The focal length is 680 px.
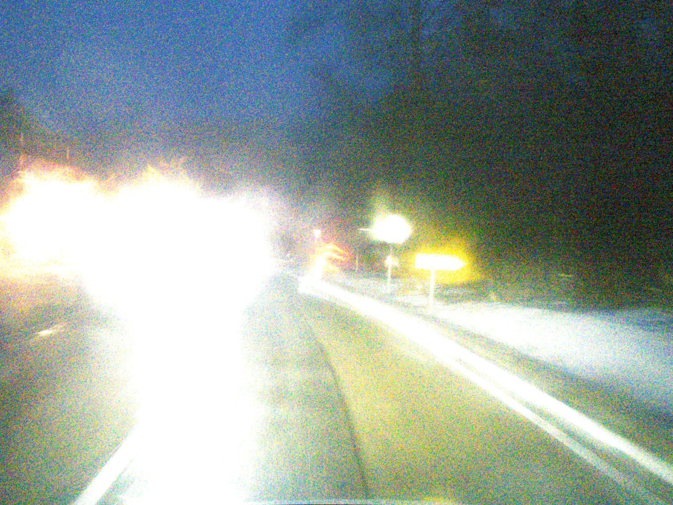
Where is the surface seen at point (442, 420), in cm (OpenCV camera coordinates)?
(99, 150, 639)

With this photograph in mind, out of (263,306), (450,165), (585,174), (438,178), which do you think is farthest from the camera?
(438,178)

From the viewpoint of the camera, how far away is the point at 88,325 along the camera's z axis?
14.0 meters

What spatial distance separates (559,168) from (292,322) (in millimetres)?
10144

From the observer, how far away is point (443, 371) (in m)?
8.87

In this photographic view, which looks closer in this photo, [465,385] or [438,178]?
[465,385]

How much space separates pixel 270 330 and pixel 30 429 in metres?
7.38

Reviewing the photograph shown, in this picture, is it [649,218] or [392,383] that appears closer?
[392,383]

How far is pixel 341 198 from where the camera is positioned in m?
23.7

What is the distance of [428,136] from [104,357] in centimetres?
1854

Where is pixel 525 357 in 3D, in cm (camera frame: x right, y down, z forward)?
(274, 145, 992)

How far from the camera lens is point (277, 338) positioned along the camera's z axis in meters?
12.0

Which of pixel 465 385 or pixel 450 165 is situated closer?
pixel 465 385

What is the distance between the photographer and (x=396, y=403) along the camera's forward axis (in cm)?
707

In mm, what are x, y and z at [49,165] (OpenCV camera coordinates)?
(-26324, -7626, 61833)

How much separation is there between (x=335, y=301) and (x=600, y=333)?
1032cm

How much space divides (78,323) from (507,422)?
33.5 ft

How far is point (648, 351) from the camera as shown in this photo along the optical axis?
8.84m

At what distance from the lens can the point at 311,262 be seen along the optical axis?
1309 inches

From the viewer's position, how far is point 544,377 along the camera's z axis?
7.92 meters

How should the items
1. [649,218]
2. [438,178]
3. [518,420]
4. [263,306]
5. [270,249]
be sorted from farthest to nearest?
1. [270,249]
2. [438,178]
3. [263,306]
4. [649,218]
5. [518,420]

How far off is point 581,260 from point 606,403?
9.53m

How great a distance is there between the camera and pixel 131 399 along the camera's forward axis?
7115 millimetres
